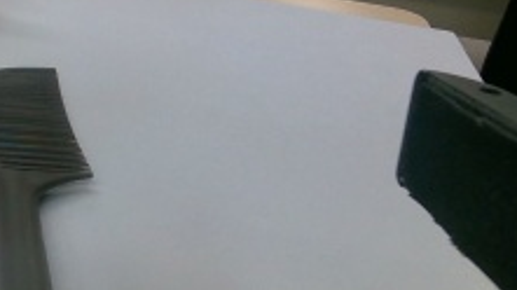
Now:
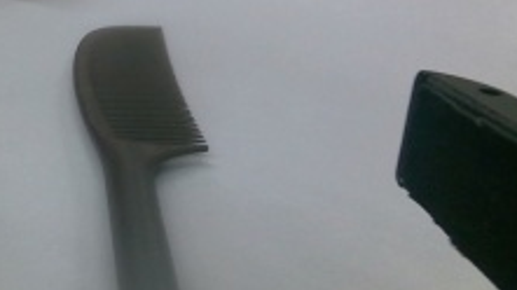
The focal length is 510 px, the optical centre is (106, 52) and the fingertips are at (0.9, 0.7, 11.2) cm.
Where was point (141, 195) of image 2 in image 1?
[25, 219]
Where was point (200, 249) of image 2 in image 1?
[80, 268]
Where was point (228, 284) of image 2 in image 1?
out of view
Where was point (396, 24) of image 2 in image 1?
[275, 65]
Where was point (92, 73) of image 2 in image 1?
out of view
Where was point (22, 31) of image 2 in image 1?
out of view
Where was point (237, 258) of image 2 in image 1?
[116, 274]
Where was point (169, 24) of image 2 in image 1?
[64, 66]
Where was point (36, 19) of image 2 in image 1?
out of view
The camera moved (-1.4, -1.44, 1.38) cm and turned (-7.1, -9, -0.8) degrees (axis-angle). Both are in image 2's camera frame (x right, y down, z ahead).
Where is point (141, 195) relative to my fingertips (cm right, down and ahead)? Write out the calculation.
Same point in image 1: (25, 219)
Lens distortion: small
With the camera's turn undone = (25, 219) rotated by (7.1, 9, 0.8) degrees = (105, 149)
Parallax in y = 149 - 195 = -46 px
Pixels from centre = 149 - 52 = 97 px
Depth = (focal length * move down - pixels from centre * move ahead) / parallax = (510 * (-1.44) - 97 * 1.38) / (-46) = (-734.4 - 133.86) / (-46) = -868.26 / (-46) = 18.9 cm
Right of the camera = (x - centre x) * depth / focal length = (141 - 106) * 18.9 / 510 = 1.3 cm
Down from the camera = (y - centre y) * depth / focal length = (195 - 52) * 18.9 / 510 = 5.3 cm
Offset = (right, down, depth) - fingertips = (1.3, 5.3, 18.9) - (0.9, 0.7, 11.2) = (0.4, 4.6, 7.7) cm
Between the fingers? no
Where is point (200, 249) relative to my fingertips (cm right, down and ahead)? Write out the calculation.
Same point in image 1: (80, 268)
Lens distortion: small
With the camera's turn undone = (80, 268) rotated by (7.1, 9, 0.8) degrees = (157, 198)
Parallax in y = 198 - 249 = -51 px
Pixels from centre = 198 - 52 = 146 px
Depth = (focal length * move down - pixels from centre * move ahead) / parallax = (510 * (-1.44) - 146 * 1.38) / (-51) = (-734.4 - 201.48) / (-51) = -935.88 / (-51) = 18.4 cm
Right of the camera = (x - centre x) * depth / focal length = (200 - 106) * 18.4 / 510 = 3.4 cm
Down from the camera = (y - centre y) * depth / focal length = (249 - 52) * 18.4 / 510 = 7.1 cm
Offset = (right, down, depth) - fingertips = (3.4, 7.1, 18.4) - (0.9, 0.7, 11.2) = (2.5, 6.4, 7.2) cm
Between the fingers? no
